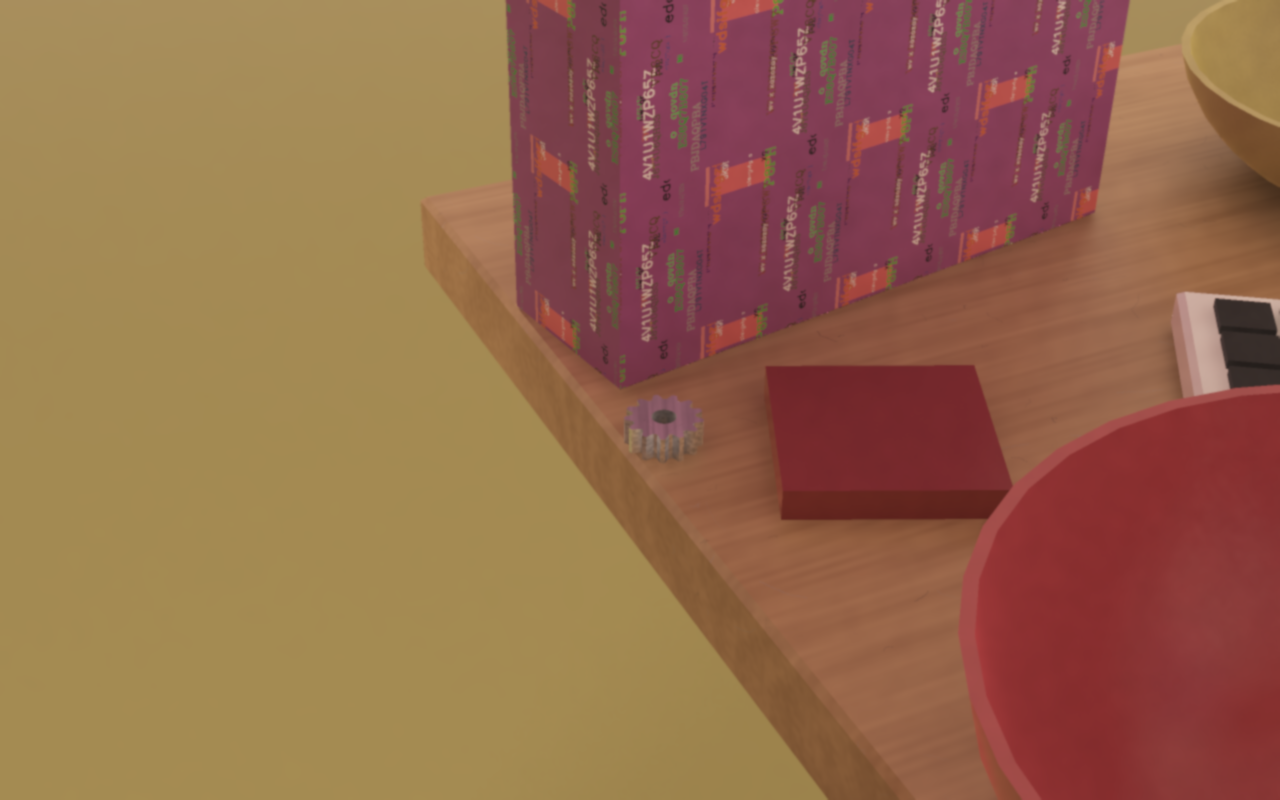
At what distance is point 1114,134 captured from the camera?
0.667 m

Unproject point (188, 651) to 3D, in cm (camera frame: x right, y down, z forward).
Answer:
(-37.8, 21.0, 150.2)

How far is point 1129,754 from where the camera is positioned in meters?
0.378

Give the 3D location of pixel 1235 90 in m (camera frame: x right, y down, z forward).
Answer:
(0.218, -0.113, 0.658)

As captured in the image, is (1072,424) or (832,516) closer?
(832,516)

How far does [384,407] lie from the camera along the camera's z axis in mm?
1808

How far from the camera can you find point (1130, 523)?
0.389 m

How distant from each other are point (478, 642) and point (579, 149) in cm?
106.1

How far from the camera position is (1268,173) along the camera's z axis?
1.962 feet

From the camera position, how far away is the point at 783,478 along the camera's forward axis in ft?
1.541

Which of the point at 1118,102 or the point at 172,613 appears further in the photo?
the point at 172,613

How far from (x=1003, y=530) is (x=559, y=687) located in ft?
3.751

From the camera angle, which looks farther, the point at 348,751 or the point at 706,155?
the point at 348,751

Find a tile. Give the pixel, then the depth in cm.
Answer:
[883, 443], 48.3 cm

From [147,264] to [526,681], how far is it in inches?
32.86

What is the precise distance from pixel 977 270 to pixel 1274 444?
0.194 m

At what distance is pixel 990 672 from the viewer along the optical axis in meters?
0.341

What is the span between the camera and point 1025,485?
1.192ft
